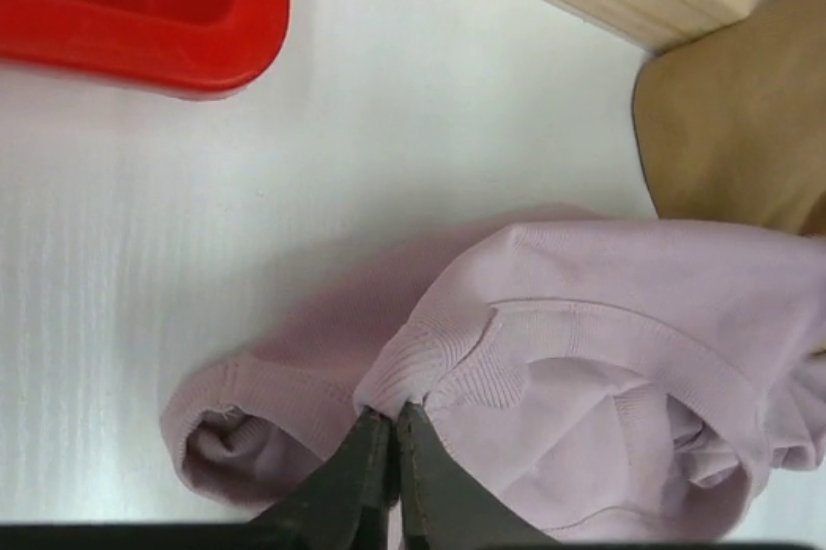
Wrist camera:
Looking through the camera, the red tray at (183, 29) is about 130 mm away.
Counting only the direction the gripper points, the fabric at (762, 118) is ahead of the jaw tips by 183 mm.
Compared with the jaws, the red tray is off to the left.
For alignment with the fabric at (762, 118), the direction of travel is right.
